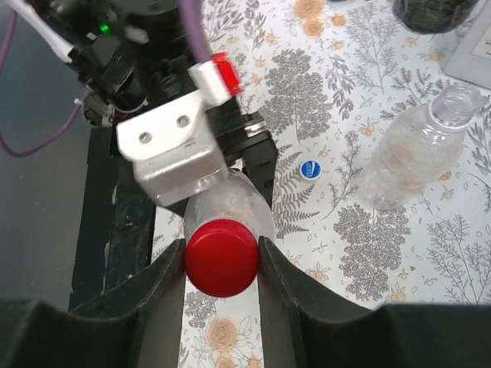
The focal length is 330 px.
Reading the scene right to left like a line of text, which comes first, the red cap near column 222, row 248 or the blue bottle cap near column 309, row 169? Answer: the blue bottle cap
With only the camera's flash lighting them and equally reflective surfaces, which should I tell someone will look dimmer, the blue bottle cap near column 309, row 169 or the red cap near column 222, row 248? Answer: the blue bottle cap
If the photo were a map with north at the top, would the red cap near column 222, row 248 be north of the blue bottle cap near column 309, row 169? Answer: no
Which way, left or right in the image, would the blue bottle cap near column 309, row 169 be shoved if the red cap near column 222, row 248 were pushed straight into it? Answer: right
